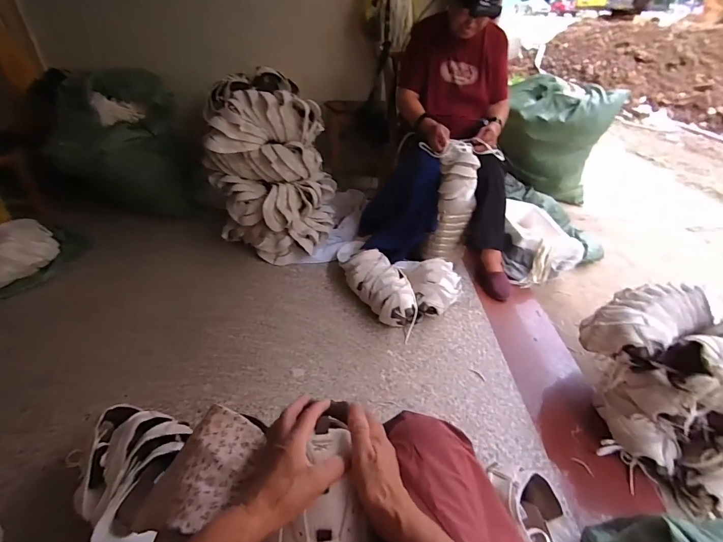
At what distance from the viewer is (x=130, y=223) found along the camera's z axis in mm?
1346

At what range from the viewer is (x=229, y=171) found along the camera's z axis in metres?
1.344

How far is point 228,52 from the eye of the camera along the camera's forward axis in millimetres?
1940

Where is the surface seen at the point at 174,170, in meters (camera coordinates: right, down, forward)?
(-0.746, -0.400, 1.466)

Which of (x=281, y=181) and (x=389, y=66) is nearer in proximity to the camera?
(x=281, y=181)

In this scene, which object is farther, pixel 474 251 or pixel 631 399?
pixel 474 251

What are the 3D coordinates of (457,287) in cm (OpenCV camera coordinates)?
(32.8, 5.5, 125.4)

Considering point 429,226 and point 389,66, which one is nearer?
point 429,226

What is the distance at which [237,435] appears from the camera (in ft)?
1.493

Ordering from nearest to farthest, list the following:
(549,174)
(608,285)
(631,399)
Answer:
(631,399), (608,285), (549,174)

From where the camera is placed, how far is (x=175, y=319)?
1418mm

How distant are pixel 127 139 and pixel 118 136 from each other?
32 mm

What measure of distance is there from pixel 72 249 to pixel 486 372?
4.636 feet

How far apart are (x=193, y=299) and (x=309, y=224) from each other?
1.773ft

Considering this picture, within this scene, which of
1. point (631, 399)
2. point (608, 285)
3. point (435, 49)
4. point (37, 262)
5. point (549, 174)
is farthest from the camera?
point (549, 174)

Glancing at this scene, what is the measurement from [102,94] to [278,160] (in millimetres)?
765

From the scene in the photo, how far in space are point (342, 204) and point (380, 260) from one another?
0.493 metres

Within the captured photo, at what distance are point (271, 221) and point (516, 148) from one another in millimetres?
1426

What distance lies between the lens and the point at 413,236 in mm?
1426

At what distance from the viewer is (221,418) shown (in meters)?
0.464

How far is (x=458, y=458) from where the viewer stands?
46.2cm

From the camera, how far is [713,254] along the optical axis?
1.843m

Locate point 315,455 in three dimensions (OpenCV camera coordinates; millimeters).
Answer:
(-52, 210, 418)
